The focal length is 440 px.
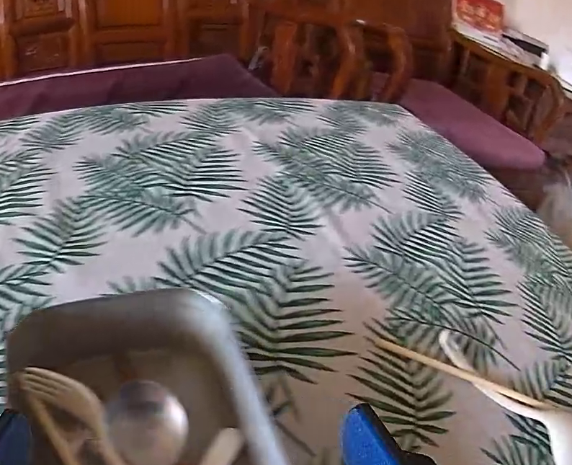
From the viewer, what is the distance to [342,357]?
0.297 metres

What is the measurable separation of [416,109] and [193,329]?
3.275ft

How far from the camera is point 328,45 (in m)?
0.894

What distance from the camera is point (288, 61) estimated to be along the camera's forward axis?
1.006 m

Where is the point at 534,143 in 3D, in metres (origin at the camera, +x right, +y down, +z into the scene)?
(0.817, -0.307, 1.260)

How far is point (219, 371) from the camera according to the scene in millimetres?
258

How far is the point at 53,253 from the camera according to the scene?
1.044 ft

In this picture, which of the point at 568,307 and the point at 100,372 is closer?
the point at 100,372

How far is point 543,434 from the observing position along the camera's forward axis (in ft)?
0.904

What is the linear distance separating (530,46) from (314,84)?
1295 mm

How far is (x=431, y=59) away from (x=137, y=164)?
141.3 cm

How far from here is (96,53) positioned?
3.473ft

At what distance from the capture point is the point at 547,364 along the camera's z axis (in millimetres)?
337

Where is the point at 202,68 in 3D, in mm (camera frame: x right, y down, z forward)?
(-196, -427, 1080)

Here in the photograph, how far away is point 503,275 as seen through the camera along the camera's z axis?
426mm

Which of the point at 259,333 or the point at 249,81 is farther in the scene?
the point at 249,81

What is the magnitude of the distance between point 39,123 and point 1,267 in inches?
11.24

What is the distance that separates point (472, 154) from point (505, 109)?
18.97 inches

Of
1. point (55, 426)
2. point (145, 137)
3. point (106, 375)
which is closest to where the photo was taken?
point (55, 426)

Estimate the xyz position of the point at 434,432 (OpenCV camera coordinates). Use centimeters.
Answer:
(10.5, 12.6, 26.2)

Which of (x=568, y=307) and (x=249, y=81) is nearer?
(x=568, y=307)

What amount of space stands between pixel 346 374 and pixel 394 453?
0.661 feet

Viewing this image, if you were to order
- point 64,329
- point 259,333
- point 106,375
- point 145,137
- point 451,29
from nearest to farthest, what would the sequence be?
point 64,329
point 106,375
point 259,333
point 145,137
point 451,29
